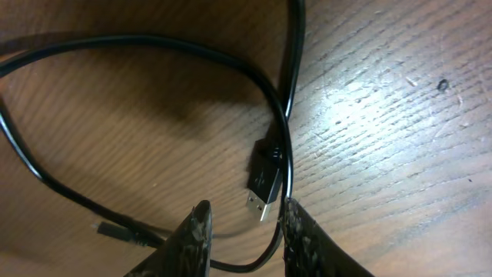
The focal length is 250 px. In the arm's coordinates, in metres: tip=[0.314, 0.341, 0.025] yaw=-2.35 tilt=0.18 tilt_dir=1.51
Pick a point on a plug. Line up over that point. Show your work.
Plug: at (265, 179)
Where the gripper would land: (251, 183)
Gap right in the picture ≈ 0.007 m
Gap up in the picture ≈ 0.004 m
Picture right, in the arm's axes = (cos(yaw), sin(yaw)) = (cos(-2.35), sin(-2.35)) = (-0.703, -0.711)
Picture up, in the arm's axes = (-sin(yaw), cos(yaw)) = (0.711, -0.703)
Move = gap right × picture right + gap up × picture up = 0.007 × (-0.703, -0.711) + 0.004 × (0.711, -0.703) = (-0.002, -0.008) m
Goal = tip + move = (0.314, 0.341) + (-0.002, -0.008) = (0.312, 0.333) m
Length of the move = √((-0.002)² + (-0.008)²) = 0.008 m
Lined up before the move (within 0.02 m)? 0.008 < 0.02, so yes
